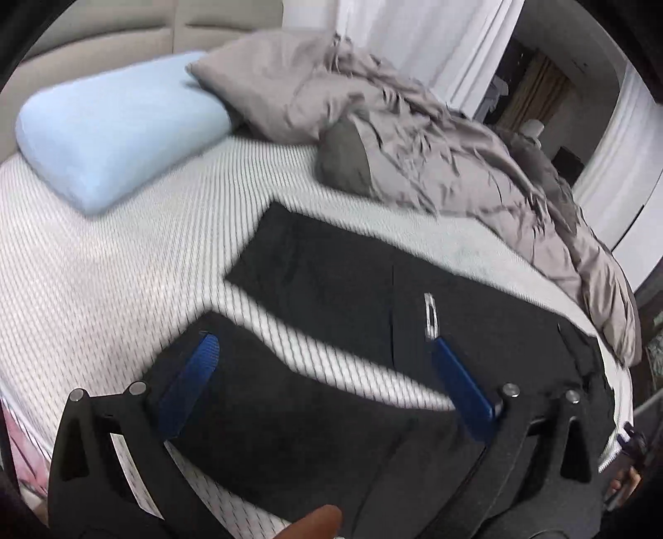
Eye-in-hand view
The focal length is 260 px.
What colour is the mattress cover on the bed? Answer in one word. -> White
What's the camera's distance to the spot at [265, 86]? A rough figure will do. Answer in a sentence. -> The camera is 500 mm from the spot at [265, 86].
Estimate depth: the point at [137, 249]. A rough figure will do. Answer in a sentence. -> It's 280 mm away.
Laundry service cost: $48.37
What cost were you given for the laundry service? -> It was $48.37.
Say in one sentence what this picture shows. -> A pair of dark trousers is laid out on a bed, with a pillow and a rumpled quilt further back and your gripper's jaws in the foreground.
Range to the small white tag at [431, 314]? A rough figure will do. Answer in a sentence. -> The camera is 349 mm from the small white tag at [431, 314].
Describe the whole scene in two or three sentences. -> You are looking down at a bed with a ribbed cover, on which a pair of dark trousers is spread out in front of your gripper. A pillow sits near the padded headboard, and a crumpled quilt is pushed to the far side. White curtains hang behind the bed, and a fingertip shows at the bottom edge of the view.
